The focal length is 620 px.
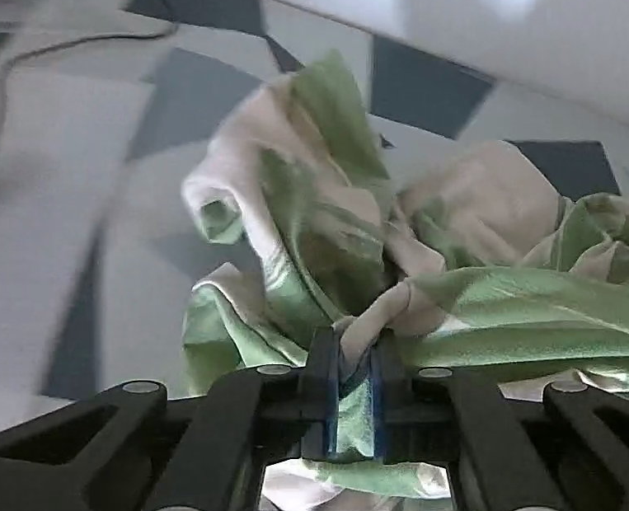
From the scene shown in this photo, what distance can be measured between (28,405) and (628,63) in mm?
544

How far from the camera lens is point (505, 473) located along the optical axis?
7.3cm

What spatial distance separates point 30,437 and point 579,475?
0.079 metres

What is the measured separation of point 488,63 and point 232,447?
0.478 m

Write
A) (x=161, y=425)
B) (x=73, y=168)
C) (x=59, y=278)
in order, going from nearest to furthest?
(x=161, y=425), (x=59, y=278), (x=73, y=168)

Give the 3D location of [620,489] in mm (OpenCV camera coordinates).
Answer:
(37, 30, 66)

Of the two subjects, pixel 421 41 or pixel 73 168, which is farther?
pixel 421 41

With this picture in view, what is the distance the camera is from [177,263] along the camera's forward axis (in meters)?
0.268

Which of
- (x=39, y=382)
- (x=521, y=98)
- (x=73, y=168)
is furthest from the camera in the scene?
(x=521, y=98)

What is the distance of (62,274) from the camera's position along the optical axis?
0.811 ft

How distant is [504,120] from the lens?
0.422 metres

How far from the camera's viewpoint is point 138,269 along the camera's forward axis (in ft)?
0.853

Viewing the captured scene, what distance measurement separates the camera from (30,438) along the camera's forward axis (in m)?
0.081

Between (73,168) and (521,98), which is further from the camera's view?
(521,98)

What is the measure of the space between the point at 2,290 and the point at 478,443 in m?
0.216

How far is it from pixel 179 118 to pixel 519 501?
0.979 feet

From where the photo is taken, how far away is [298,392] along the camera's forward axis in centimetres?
10.9

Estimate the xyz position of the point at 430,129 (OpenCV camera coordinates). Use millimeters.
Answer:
(75, -81, 387)

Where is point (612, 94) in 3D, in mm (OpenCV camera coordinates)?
(280, -148, 517)

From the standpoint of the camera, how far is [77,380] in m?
0.219

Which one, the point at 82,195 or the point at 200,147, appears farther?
the point at 200,147

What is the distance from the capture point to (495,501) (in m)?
0.066

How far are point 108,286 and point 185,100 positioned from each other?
0.442ft
